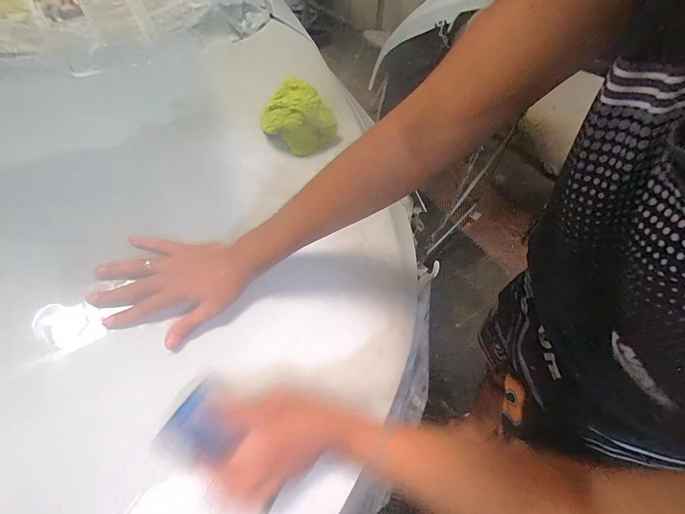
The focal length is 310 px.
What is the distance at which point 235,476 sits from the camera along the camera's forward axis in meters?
0.303

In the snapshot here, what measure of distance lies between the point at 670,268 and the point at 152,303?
46.4 centimetres

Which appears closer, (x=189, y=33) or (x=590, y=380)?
(x=590, y=380)

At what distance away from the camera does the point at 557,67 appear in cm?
23.7

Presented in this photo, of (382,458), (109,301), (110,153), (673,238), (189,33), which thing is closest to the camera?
(673,238)

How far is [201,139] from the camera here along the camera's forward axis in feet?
1.765

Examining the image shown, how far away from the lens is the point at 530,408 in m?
0.510

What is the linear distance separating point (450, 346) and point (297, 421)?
108.2 cm

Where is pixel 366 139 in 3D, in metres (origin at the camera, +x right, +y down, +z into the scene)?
(0.024, -0.116, 0.312)

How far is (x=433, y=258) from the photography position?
1.561 meters

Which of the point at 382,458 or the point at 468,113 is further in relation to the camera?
the point at 382,458

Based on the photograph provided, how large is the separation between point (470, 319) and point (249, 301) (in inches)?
45.76

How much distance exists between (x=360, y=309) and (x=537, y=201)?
145.2 cm

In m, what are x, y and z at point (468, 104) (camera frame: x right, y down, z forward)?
(0.103, -0.126, 0.258)

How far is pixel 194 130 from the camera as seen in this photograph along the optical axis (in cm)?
53.0

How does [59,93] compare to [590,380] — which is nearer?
[590,380]

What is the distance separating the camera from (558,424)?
449 mm

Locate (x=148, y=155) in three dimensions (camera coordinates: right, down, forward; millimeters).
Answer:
(-324, -169, 524)

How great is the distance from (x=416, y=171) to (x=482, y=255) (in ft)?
4.470

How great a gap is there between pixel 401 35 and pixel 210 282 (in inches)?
33.84

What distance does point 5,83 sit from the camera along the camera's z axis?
0.483 m

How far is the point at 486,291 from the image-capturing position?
1419 mm

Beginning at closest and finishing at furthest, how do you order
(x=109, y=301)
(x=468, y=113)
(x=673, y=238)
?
(x=673, y=238) < (x=468, y=113) < (x=109, y=301)
